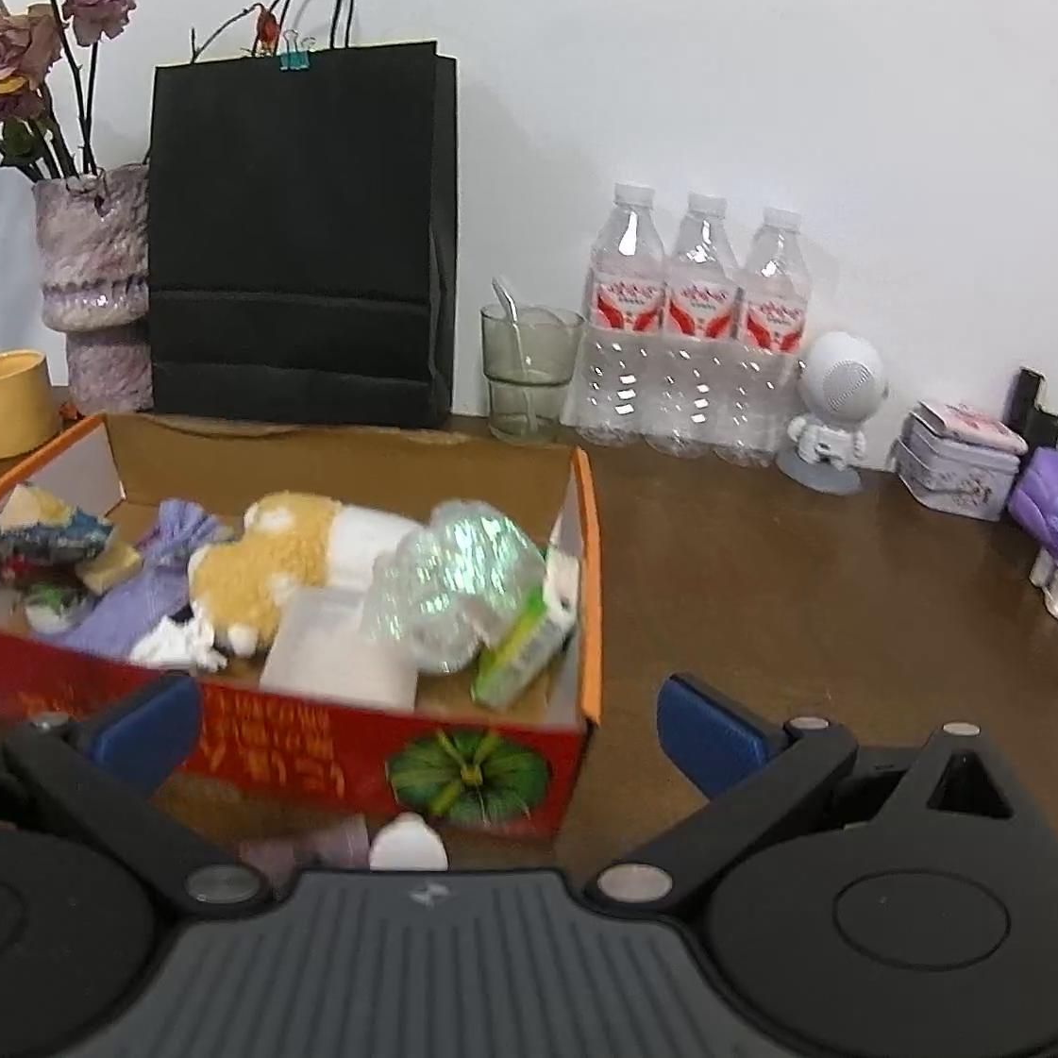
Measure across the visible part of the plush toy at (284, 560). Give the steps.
True size ≈ 10.9 cm
Opposite edges: (193, 613), (374, 509)
Apparent size = sqrt((374 - 193)^2 + (613 - 509)^2) = 209 px
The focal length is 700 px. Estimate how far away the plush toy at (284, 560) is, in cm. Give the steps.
Distance = focal length * true size / apparent size = 700 * 10.9 / 209 = 36.5 cm
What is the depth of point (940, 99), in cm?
42.1
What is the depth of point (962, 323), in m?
0.51
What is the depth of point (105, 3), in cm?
38.5
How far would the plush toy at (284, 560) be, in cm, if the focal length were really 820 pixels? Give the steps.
Distance = focal length * true size / apparent size = 820 * 10.9 / 209 = 42.8 cm
